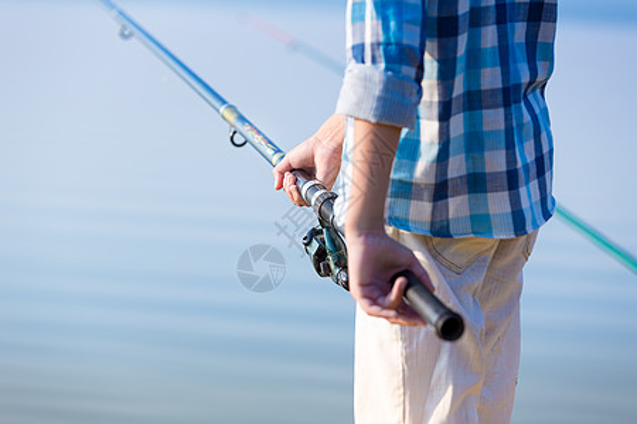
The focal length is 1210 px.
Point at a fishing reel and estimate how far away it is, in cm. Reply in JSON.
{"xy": [327, 253], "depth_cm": 182.3}
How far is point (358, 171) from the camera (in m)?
1.35
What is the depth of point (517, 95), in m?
1.51
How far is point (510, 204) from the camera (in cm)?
152.1
